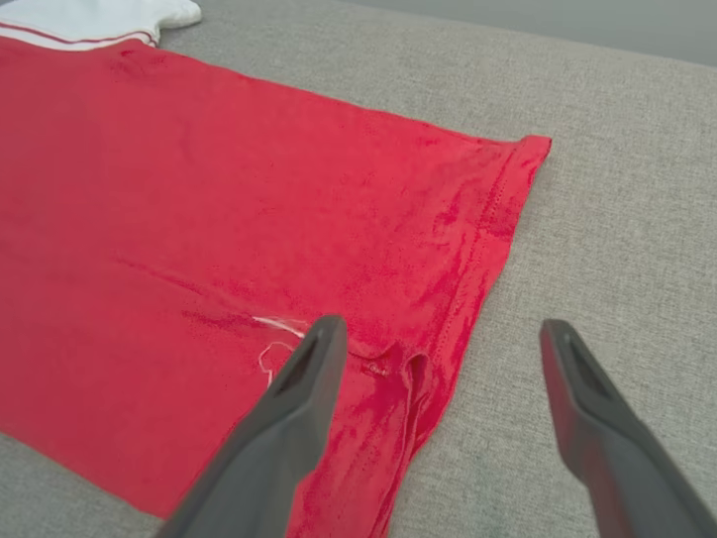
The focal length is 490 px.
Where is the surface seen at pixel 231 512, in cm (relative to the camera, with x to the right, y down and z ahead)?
(-1.7, 3.3, 6.6)

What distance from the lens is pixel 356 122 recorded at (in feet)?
0.96

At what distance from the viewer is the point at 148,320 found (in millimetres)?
243

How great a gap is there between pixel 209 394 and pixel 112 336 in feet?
0.19

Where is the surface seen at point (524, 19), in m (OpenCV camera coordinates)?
(0.178, -0.270, 0.513)

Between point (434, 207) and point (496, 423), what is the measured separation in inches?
4.38

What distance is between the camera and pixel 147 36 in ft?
1.21

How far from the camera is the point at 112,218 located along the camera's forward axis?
27.9cm

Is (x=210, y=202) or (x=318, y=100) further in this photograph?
(x=318, y=100)

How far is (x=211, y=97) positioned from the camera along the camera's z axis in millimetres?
318

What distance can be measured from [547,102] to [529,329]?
161 millimetres

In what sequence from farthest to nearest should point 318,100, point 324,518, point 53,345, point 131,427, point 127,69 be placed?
1. point 127,69
2. point 318,100
3. point 53,345
4. point 131,427
5. point 324,518

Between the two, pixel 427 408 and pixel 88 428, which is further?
pixel 88 428

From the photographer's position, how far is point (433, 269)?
0.763 feet

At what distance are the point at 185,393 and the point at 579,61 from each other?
319 mm

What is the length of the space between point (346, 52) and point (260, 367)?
23.2cm

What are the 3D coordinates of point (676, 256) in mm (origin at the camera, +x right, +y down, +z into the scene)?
(160, -7, 226)

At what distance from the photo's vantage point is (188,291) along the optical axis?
0.813ft

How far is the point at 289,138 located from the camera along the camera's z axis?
0.961 feet

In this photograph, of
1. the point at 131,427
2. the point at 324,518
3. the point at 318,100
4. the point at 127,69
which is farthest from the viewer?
the point at 127,69

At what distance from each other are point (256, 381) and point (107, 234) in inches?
4.83

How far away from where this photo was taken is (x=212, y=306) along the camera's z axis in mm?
242

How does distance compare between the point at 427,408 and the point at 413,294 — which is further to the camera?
the point at 413,294
